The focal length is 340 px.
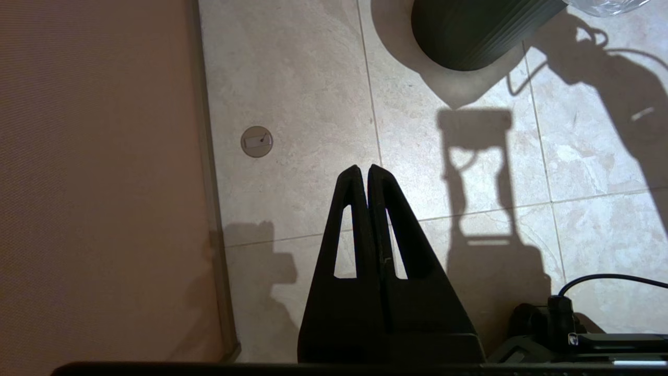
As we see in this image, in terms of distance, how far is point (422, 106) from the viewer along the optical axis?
0.639 m

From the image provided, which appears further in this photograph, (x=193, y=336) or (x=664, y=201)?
(x=664, y=201)

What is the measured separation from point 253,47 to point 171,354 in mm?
524

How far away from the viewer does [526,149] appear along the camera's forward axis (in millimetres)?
635

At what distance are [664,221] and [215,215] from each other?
81.9 cm

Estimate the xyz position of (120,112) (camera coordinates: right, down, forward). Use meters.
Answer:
(-0.219, -0.085, 0.359)

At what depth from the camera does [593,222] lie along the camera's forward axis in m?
0.626

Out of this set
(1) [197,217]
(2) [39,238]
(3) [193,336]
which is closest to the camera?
(2) [39,238]

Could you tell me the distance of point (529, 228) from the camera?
0.624 metres

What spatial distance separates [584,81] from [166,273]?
2.584 feet

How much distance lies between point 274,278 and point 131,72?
38.8 cm

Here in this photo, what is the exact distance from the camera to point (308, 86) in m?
0.640

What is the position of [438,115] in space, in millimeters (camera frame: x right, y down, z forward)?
(203, -146, 638)

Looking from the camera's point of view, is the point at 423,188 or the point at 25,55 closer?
the point at 25,55

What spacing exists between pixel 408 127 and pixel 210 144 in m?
0.363

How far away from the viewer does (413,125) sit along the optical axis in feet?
2.087

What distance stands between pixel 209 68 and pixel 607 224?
2.612ft

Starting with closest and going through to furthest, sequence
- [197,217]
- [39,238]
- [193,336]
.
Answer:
[39,238] < [193,336] < [197,217]

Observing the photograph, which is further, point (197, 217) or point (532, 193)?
point (532, 193)

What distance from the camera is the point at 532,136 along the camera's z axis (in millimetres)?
637

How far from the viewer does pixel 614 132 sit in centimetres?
63.8

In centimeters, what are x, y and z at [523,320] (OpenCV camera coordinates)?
(31.5, 20.6, 55.1)

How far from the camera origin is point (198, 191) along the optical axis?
0.538 m
